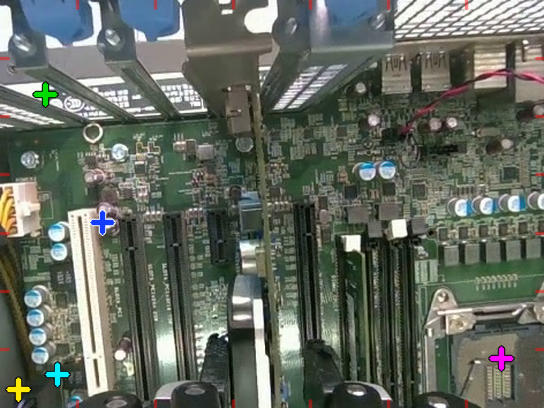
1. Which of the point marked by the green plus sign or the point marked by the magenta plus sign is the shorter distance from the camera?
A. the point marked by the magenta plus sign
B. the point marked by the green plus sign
B. the point marked by the green plus sign
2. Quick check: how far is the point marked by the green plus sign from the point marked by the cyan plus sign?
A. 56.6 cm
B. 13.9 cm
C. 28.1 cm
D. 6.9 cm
B. 13.9 cm
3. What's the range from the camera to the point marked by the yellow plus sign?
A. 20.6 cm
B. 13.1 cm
A. 20.6 cm
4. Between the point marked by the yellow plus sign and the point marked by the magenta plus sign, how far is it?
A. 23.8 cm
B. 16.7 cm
A. 23.8 cm
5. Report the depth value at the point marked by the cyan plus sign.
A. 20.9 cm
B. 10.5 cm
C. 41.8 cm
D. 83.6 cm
A. 20.9 cm
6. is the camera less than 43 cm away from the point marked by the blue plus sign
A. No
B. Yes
B. Yes
